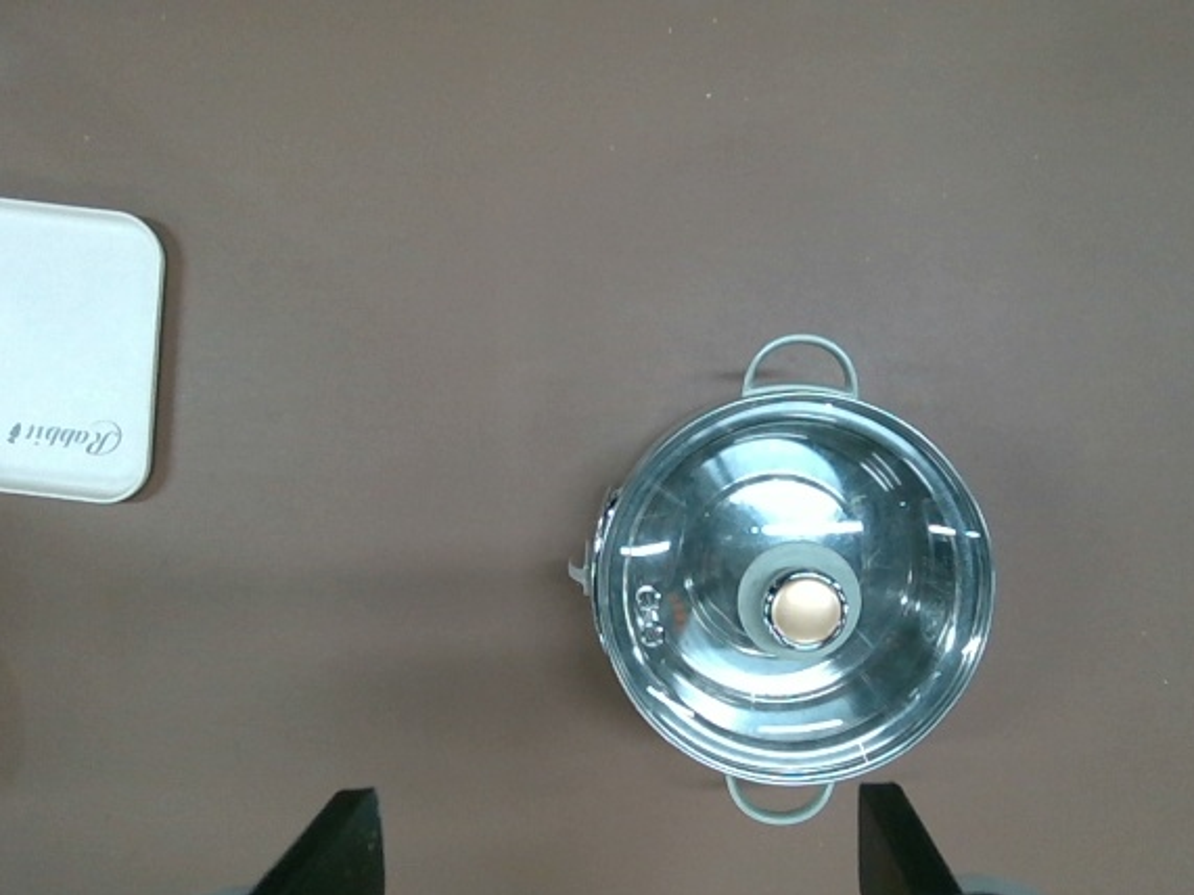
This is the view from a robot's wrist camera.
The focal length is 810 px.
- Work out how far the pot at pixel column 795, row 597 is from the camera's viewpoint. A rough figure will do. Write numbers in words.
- Four hundred forty-seven millimetres.
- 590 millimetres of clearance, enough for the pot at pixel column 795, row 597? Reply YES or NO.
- YES.
